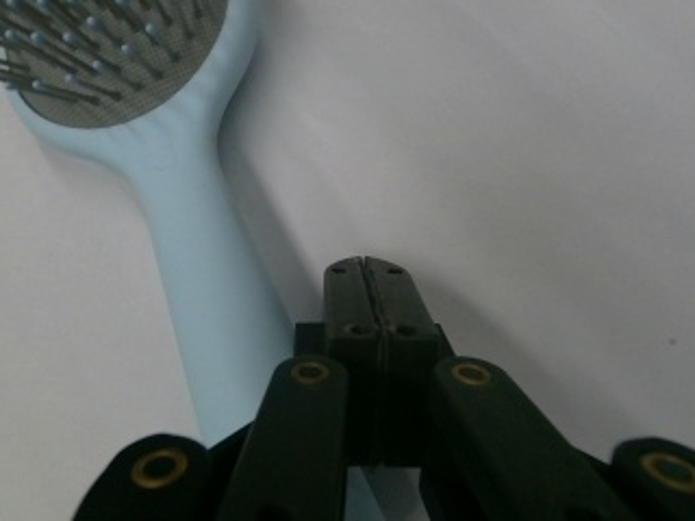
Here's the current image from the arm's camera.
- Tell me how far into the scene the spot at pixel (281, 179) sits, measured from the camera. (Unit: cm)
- 12.3 cm.
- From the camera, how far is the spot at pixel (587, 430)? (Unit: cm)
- 10.6 cm.
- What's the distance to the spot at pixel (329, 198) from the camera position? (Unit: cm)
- 12.1 cm.
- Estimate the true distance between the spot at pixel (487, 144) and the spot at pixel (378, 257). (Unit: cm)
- 3.9 cm.
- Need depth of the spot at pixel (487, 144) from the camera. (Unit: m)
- 0.120 m.
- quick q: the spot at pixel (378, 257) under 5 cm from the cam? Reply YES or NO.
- NO.
